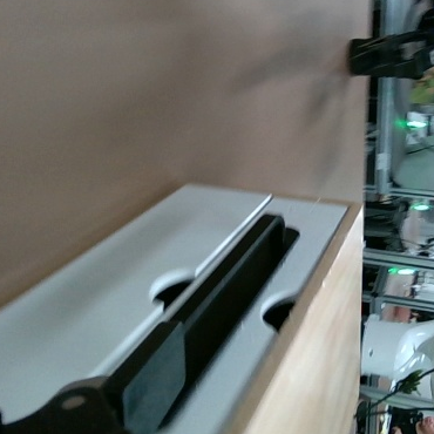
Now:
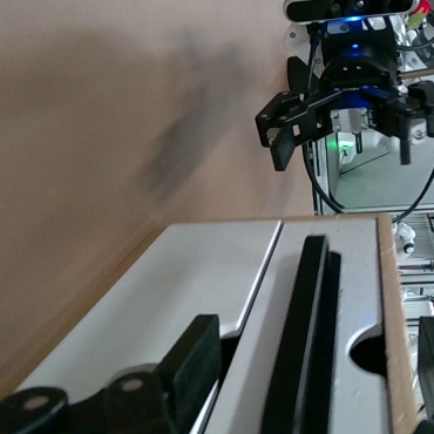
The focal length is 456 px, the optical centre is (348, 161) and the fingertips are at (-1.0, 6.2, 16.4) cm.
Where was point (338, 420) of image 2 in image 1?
[228, 354]
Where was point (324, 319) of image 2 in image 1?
[257, 280]
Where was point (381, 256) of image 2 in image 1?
[333, 239]
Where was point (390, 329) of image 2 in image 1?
[302, 298]
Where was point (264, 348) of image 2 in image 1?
[193, 292]
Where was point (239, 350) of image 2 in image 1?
[185, 291]
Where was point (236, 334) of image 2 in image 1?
[190, 279]
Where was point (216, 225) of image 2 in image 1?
[220, 191]
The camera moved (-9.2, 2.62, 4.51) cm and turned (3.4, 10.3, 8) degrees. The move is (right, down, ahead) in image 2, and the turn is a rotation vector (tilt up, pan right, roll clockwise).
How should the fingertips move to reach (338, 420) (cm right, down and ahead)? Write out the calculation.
Same point in image 1: (228, 354)
Lens distortion: small
Without the rotation = (228, 354) rotated by (-3.4, -10.3, -8) degrees = (164, 423)
Parallax in x = 164 - 338 = -174 px
Pixels from centre = 164 - 348 = -184 px
Depth = (focal length · move right - pixels from centre · move ahead) / parallax = (456 · (-9.2) - (-184) · 4.51) / (-174) = (-4195.2 - (-829.84)) / (-174) = -3365.36 / (-174) = 19.3 cm
Right of the camera = (x - centre x) · depth / focal length = (338 - 348) · 19.3 / 456 = -0.4 cm
Down from the camera = (y - centre y) · depth / focal length = (420 - 161) · 19.3 / 456 = 11.0 cm
From the fingertips = (right, down, depth) - fingertips = (-0.4, 11.0, 19.3) - (-1.0, 6.2, 16.4) = (0.6, 4.8, 2.9) cm
Between the fingers? no
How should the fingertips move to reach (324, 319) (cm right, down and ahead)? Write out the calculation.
Same point in image 1: (257, 280)
Lens distortion: small
Without the rotation = (257, 280) rotated by (-3.4, -10.3, -8) degrees = (186, 335)
Parallax in x = 186 - 324 = -138 px
Pixels from centre = 186 - 348 = -162 px
Depth = (focal length · move right - pixels from centre · move ahead) / parallax = (456 · (-9.2) - (-162) · 4.51) / (-138) = (-4195.2 - (-730.62)) / (-138) = -3464.58 / (-138) = 25.1 cm
Right of the camera = (x - centre x) · depth / focal length = (324 - 348) · 25.1 / 456 = -1.3 cm
Down from the camera = (y - centre y) · depth / focal length = (319 - 161) · 25.1 / 456 = 8.7 cm
From the fingertips = (right, down, depth) - fingertips = (-1.3, 8.7, 25.1) - (-1.0, 6.2, 16.4) = (-0.3, 2.5, 8.7) cm
Between the fingers? no
